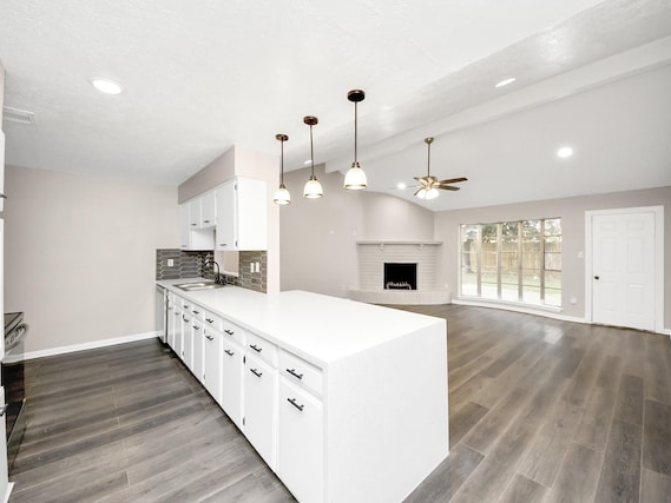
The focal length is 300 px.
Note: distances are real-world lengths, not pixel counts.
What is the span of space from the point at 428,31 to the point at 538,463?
2.54m

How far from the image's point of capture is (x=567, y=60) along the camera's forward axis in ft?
5.62

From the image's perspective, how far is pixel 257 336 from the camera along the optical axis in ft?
5.81

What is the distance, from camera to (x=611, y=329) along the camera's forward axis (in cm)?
484

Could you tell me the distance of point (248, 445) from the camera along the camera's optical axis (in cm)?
203

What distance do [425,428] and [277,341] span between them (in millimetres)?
988

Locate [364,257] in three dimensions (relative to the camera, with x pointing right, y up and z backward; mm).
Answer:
(717, -146, -7352)

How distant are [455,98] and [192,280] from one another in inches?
152

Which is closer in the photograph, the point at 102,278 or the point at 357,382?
the point at 357,382

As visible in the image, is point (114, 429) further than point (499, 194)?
No

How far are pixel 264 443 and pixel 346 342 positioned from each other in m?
0.82

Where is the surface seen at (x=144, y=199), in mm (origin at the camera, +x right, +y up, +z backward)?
(-2739, 742, -4336)

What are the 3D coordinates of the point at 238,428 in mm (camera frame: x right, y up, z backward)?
(-665, -1216, -2076)

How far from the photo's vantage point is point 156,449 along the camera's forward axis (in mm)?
2003

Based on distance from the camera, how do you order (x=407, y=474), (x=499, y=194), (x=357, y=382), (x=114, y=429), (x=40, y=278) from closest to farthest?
(x=357, y=382) < (x=407, y=474) < (x=114, y=429) < (x=40, y=278) < (x=499, y=194)

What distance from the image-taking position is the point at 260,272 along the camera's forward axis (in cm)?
322

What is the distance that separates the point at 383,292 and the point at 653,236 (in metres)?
4.67

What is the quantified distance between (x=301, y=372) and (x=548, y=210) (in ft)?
20.2

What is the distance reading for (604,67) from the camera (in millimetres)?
2556

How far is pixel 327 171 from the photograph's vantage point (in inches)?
253

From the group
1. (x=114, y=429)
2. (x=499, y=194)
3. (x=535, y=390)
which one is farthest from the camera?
(x=499, y=194)

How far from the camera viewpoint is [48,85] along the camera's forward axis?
1866mm
